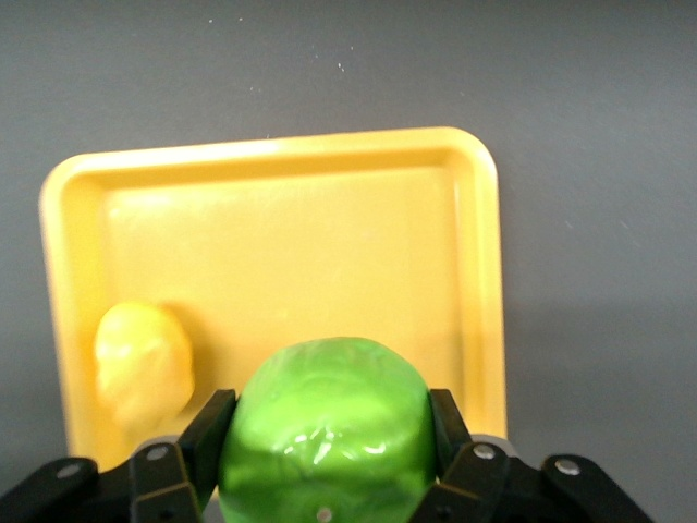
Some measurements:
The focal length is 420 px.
Question: What is the depth value of the point at (108, 65) in centimetres?
Answer: 31.7

Question: what is distance of the point at (127, 95) to the camera
Give it in centimetres.
Answer: 31.9

Question: Estimate depth: the point at (595, 253). Give it in centimetres.
Answer: 32.5

Question: the depth at the point at (449, 63) in centimetres?
Answer: 31.5

Question: I need to know: is the point at (61, 312) over 19 centimeters from the camera?
Answer: Yep.

Question: Give the depth of the point at (135, 27) relative to the camera. Give it in centimetres.
Answer: 31.5

Question: depth from camera for the point at (202, 32)
Give it in centimetres.
Answer: 31.5

